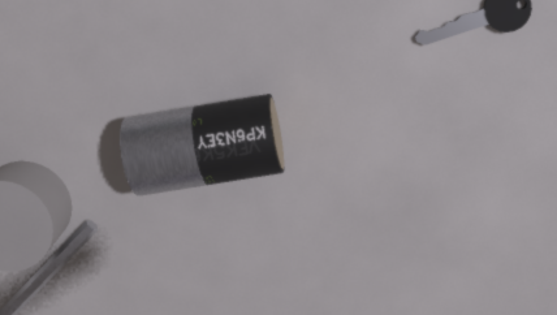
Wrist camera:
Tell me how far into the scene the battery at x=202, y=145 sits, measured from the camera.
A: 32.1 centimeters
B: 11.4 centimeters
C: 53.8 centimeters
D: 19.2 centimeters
A
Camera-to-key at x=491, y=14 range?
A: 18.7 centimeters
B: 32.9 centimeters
B
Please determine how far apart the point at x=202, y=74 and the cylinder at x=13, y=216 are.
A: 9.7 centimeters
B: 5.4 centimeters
A
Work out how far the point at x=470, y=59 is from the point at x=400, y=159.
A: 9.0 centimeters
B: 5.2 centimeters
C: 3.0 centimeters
B
